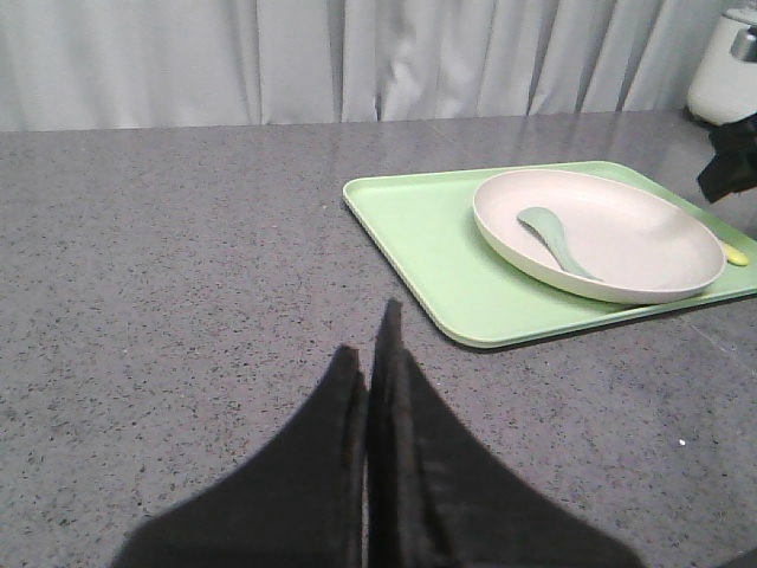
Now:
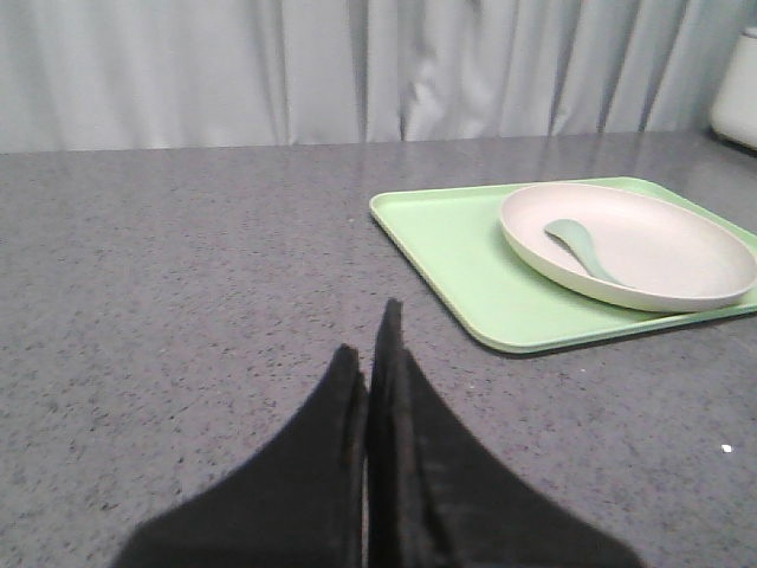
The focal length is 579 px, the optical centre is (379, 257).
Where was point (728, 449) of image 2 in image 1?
[683, 442]
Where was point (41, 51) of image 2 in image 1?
[0, 28]
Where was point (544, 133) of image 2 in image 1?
[522, 113]
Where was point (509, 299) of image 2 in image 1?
[478, 292]
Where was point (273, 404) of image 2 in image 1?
[238, 407]
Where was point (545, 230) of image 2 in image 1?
[518, 218]
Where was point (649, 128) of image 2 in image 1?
[627, 108]
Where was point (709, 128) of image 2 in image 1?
[685, 108]
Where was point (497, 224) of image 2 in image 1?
[470, 212]
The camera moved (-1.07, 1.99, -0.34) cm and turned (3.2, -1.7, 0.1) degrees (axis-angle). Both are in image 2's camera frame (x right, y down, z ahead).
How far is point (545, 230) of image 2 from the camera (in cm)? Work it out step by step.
In image 1: (518, 218)
Lens distortion: small
Corrected for the turn = (518, 218) rotated by (-3.2, 1.7, -0.1) degrees = (536, 250)
Disparity in y = 250 − 230 = 20 px
Pixels from centre = 250 − 257 = -7 px
Depth = (focal length × move down − pixels from centre × move ahead) ÷ disparity = (579 × 1.99 − (-7) × (-0.34)) ÷ 20 = (1152.21 − 2.38) ÷ 20 = 1149.83 ÷ 20 = 57.5 cm
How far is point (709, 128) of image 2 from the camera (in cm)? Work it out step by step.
In image 1: (685, 108)
Lens distortion: small
Corrected for the turn = (685, 108) rotated by (-3.2, 1.7, -0.1) degrees = (703, 139)
Disparity in y = 139 − 128 = 11 px
Pixels from centre = 139 − 257 = -118 px
Depth = (focal length × move down − pixels from centre × move ahead) ÷ disparity = (579 × 1.99 − (-118) × (-0.34)) ÷ 11 = (1152.21 − 40.12) ÷ 11 = 1112.09 ÷ 11 = 101.1 cm
